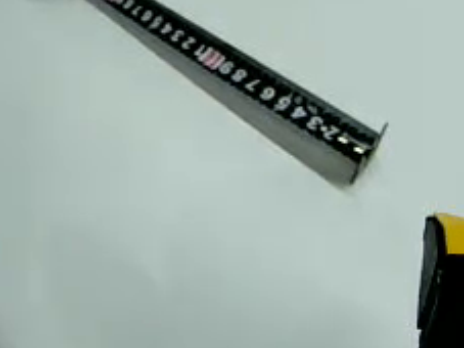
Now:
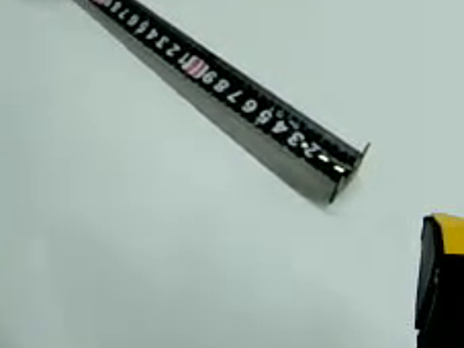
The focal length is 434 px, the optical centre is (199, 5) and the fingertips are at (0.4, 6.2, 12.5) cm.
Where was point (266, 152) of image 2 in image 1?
[286, 137]
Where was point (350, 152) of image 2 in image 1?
[369, 133]
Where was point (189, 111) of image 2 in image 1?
[206, 102]
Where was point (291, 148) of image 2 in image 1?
[311, 132]
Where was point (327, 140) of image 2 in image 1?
[345, 122]
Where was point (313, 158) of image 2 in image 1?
[333, 140]
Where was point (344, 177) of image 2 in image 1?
[364, 157]
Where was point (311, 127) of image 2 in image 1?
[329, 111]
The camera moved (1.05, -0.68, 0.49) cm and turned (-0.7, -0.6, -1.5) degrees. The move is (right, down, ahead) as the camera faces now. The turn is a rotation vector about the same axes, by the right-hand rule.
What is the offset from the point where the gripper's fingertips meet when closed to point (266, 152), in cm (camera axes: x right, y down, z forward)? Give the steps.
Same point in image 1: (286, 137)
Lens distortion: small
With the camera's turn undone = (286, 137) rotated by (0.7, 0.6, 1.5) degrees = (287, 134)
Shift in x = 287 - 266 = 21 px
Pixels from centre = 287 - 199 = 88 px
Depth = (focal length * move right - pixels from centre * move ahead) / shift = (434 * 1.05 - 88 * 0.49) / 21 = (455.7 - 43.12) / 21 = 412.58 / 21 = 19.6 cm
Right of the camera ~ 3.2 cm
Down from the camera ~ 7.0 cm
From the fingertips = (right, down, depth) - fingertips = (3.2, 7.0, 19.6) - (0.4, 6.2, 12.5) = (2.8, 0.8, 7.1) cm
Is that point where the fingertips would close? no
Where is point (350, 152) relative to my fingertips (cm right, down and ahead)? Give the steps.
Same point in image 1: (369, 133)
Lens distortion: too large to triangulate
Estimated depth ~ 18.0 cm
Right of the camera ~ 6.8 cm
Down from the camera ~ 6.7 cm
From the fingertips = (right, down, depth) - fingertips = (6.8, 6.7, 18.0) - (0.4, 6.2, 12.5) = (6.4, 0.5, 5.5) cm
Is that point where the fingertips would close? no
